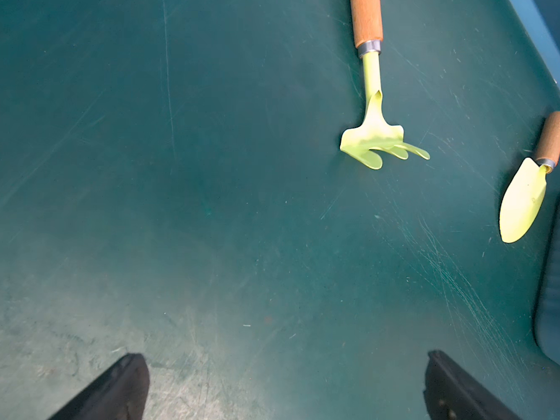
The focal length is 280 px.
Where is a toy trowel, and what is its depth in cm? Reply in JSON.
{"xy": [525, 191], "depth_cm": 33.0}
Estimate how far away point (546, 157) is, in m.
0.333
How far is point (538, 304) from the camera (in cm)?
34.4
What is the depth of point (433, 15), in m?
0.283
